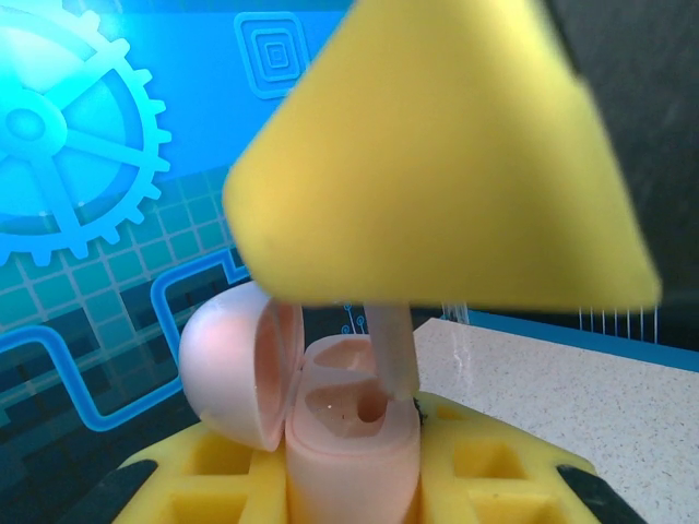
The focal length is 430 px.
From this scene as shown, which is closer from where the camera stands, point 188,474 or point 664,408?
point 188,474

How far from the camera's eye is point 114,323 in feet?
1.64

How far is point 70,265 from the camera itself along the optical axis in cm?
46.7

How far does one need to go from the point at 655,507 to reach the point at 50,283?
661 mm

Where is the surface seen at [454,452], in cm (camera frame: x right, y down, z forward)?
(1.6, 2.9, 6.4)

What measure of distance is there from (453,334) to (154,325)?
1.732 ft

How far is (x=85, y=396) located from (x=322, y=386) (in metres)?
0.53

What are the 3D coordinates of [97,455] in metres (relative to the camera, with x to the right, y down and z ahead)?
(-0.296, 0.229, 0.494)

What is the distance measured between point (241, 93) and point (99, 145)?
0.20 m

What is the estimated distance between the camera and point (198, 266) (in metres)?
0.56

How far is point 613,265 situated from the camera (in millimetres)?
30

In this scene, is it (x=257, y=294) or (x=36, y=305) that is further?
(x=36, y=305)

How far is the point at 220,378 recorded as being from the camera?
0.06 meters

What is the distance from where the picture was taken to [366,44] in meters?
0.03

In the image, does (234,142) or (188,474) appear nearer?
(188,474)

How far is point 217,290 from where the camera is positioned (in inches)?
22.91

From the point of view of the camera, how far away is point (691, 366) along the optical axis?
592 millimetres

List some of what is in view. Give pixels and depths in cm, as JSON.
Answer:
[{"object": "tabletop", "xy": [568, 393], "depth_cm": 58.9}, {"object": "pale pink earbud", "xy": [391, 349], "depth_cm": 6.4}, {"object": "open pink charging case", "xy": [352, 437], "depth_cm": 6.0}]
